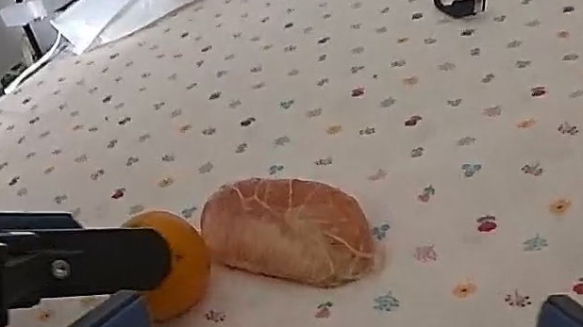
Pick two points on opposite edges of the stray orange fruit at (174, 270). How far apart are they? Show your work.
True span ≈ 3.6 cm
Edge pixels: (160, 211), (185, 311)
Span in the image = √((185 - 160)² + (311 - 211)²) = 103 px
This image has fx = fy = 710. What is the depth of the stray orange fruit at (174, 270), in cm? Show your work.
Depth = focal length · true span / span in the image = 710 · 3.6 / 103 = 24.8 cm
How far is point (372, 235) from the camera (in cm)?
25.1
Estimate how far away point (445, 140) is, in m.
0.29
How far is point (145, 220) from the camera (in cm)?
23.6
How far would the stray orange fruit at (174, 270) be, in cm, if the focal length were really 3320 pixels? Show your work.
Depth = focal length · true span / span in the image = 3320 · 3.6 / 103 = 116.0 cm
